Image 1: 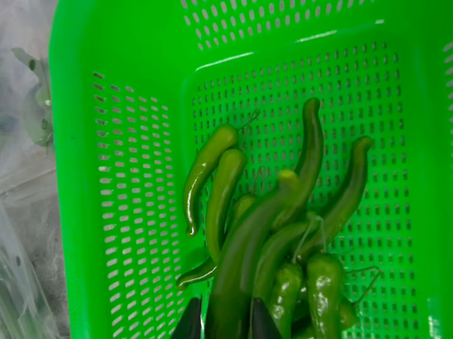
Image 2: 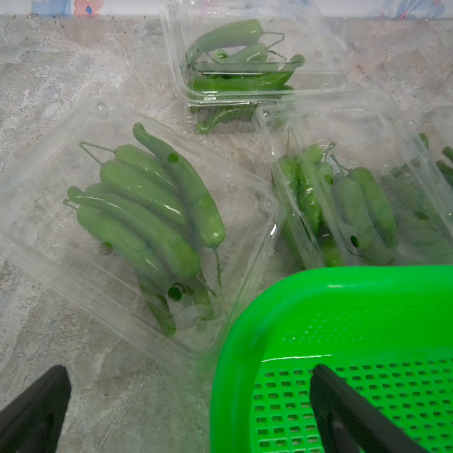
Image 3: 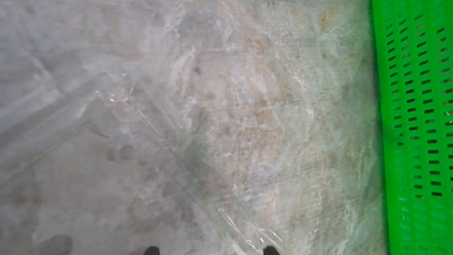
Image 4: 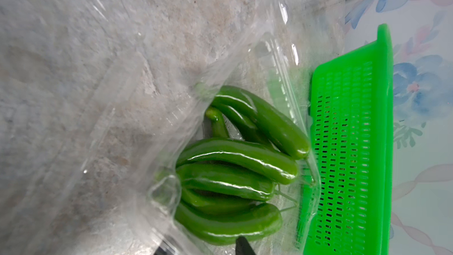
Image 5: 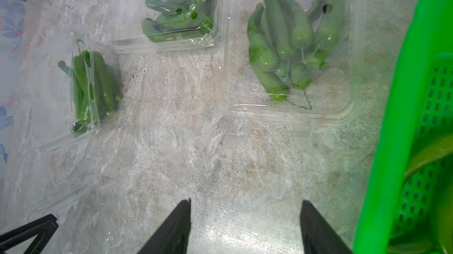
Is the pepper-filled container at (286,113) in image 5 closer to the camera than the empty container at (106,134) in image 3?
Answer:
No
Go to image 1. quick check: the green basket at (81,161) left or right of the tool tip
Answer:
Left
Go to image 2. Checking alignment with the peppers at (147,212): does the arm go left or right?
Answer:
Left
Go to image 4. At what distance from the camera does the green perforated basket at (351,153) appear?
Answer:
25.3 cm
